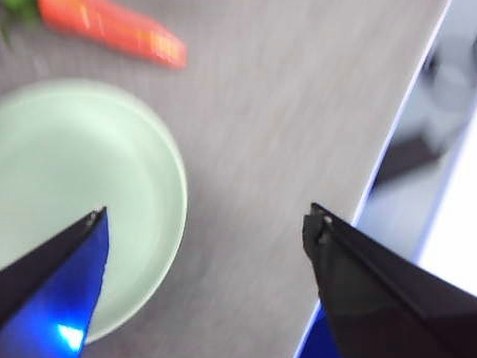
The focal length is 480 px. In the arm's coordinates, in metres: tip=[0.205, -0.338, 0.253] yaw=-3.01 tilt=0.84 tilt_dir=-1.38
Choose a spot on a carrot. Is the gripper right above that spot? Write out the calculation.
Carrot: at (111, 27)
Spot straight below the gripper: (231, 314)
Error right in the image: about -0.098 m
Error up in the image: about 0.230 m
Image right, in the arm's axes = (cos(yaw), sin(yaw)) = (cos(-3.01), sin(-3.01)) = (-0.991, -0.131)
Image up, in the arm's axes = (-sin(yaw), cos(yaw)) = (0.131, -0.991)
Move = error right * image right + error up * image up = -0.098 * (-0.991, -0.131) + 0.230 * (0.131, -0.991) = (0.127, -0.215) m
Goal = tip + move = (0.205, -0.338) + (0.127, -0.215) = (0.332, -0.553) m
Length of the move = sqrt(0.127^2 + (-0.215)^2) = 0.250 m
Lined up (within 0.02 m)? 0.250 >= 0.02, so no
